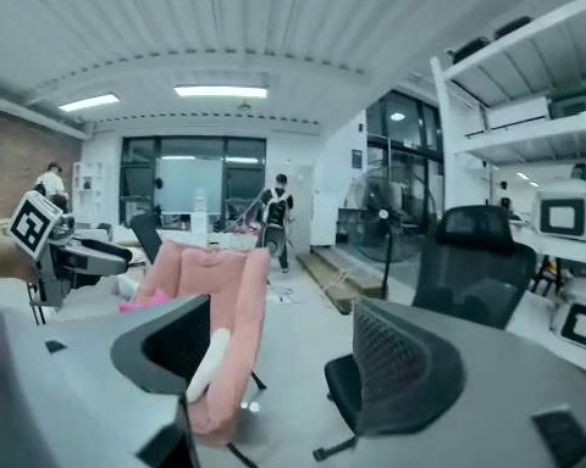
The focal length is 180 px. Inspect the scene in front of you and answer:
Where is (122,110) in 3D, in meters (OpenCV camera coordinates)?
(-3.350, -2.353, 2.296)

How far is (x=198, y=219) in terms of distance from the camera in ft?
10.730

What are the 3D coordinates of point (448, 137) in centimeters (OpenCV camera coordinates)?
(492.4, -285.7, 436.2)

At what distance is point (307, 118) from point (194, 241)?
11.113 ft

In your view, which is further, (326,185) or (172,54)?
(326,185)

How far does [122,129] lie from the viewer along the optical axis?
110.50 inches

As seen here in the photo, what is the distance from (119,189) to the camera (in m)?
3.233

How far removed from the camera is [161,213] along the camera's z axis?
11.938 ft

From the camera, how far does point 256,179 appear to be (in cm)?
392.1

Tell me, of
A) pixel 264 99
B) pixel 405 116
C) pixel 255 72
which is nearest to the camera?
pixel 255 72

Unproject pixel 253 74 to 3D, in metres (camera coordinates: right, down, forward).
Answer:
(-0.521, -2.159, 1.946)

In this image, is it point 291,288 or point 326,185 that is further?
point 326,185

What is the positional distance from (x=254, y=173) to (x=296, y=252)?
1950 millimetres

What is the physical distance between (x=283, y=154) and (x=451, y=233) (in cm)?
357.0

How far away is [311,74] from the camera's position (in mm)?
1712

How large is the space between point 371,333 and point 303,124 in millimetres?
4233

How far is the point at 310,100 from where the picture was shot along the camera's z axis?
2655mm

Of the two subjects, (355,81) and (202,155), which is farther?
(202,155)

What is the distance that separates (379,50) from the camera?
138.4cm

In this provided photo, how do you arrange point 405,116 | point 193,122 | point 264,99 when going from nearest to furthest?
point 264,99, point 193,122, point 405,116

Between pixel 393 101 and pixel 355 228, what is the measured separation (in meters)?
4.085

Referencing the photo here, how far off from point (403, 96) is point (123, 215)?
27.959 feet

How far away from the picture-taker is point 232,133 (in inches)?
136.92
